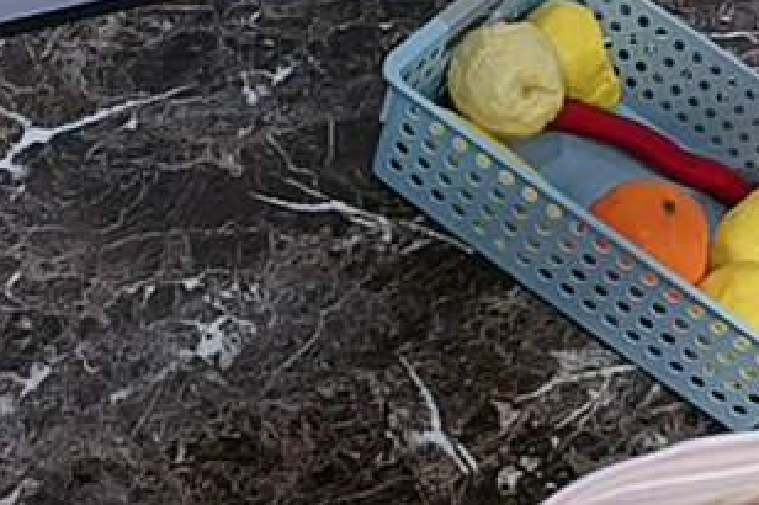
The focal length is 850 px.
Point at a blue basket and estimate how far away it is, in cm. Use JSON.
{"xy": [503, 200], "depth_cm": 44.0}
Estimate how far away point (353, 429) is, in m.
0.388
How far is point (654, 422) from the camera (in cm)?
43.7
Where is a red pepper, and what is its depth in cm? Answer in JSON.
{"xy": [592, 124], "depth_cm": 55.9}
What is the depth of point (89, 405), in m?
0.355
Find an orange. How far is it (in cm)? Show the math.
Location: (651, 213)
Edge pixels: (614, 188), (709, 251)
Span in pixels = √((709 − 614)² + (251 − 188)²) = 114 px
Real span ≈ 6.4 cm
Depth = focal length × real span ÷ span in pixels = 850 × 6.4 ÷ 114 = 47.7 cm
